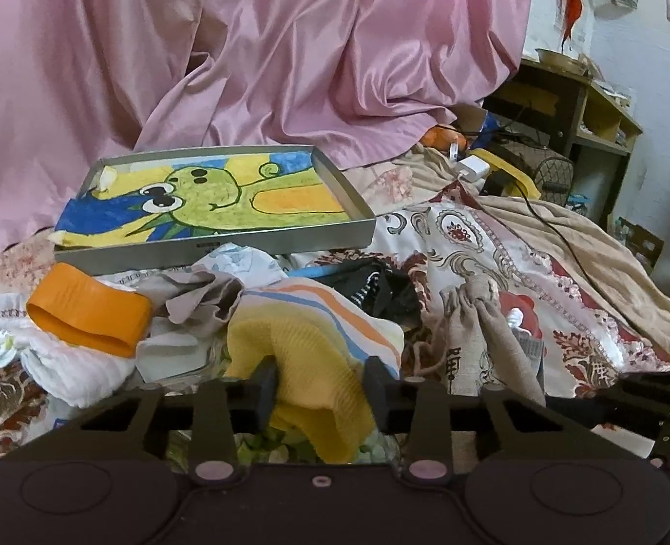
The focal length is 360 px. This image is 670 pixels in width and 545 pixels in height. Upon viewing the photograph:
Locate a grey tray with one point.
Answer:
(220, 246)

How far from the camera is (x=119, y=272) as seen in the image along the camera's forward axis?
0.32 meters

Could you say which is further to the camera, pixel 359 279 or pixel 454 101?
pixel 454 101

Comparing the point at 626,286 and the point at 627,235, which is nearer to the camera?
the point at 626,286

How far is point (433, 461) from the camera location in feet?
0.20

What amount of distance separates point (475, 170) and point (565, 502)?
0.68 metres

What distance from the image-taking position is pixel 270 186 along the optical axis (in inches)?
20.34

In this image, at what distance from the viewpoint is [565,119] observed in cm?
73.8

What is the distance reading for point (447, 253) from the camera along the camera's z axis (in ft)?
1.48

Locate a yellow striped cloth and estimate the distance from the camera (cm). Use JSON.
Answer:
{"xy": [318, 332], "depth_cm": 14.2}

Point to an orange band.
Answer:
[89,314]

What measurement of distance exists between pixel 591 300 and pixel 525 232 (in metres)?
0.16

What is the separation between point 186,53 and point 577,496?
0.65 meters

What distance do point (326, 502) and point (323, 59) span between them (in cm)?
71.0

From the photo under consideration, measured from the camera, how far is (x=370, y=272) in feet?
1.13

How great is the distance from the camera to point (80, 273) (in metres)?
0.23

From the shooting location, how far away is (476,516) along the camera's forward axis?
4.5 cm

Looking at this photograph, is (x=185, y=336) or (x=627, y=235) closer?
(x=185, y=336)

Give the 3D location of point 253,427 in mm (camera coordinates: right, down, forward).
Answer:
(-22, 42, 91)

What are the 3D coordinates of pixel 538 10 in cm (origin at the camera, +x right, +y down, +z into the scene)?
(86.5, -109.6, 105.8)
